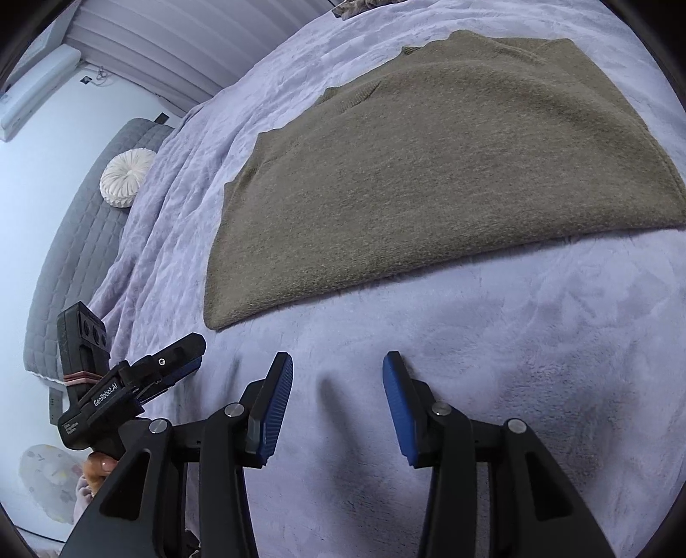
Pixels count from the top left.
[request] Which is at less depth: pixel (151, 200) or pixel (439, 194)?
[reply] pixel (439, 194)
[request] Looking at this photo, is pixel (545, 421) or pixel (409, 157) farther from where the picture was taken?
[reply] pixel (409, 157)
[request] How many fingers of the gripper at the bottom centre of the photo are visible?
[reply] Two fingers of that gripper are visible.
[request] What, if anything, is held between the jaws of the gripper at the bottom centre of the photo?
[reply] The gripper is holding nothing between its jaws.
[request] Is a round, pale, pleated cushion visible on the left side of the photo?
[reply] Yes, it is.
[request] What's the camera depth reading for the sweater located at (428, 171)?
[reply] roughly 5.4 inches
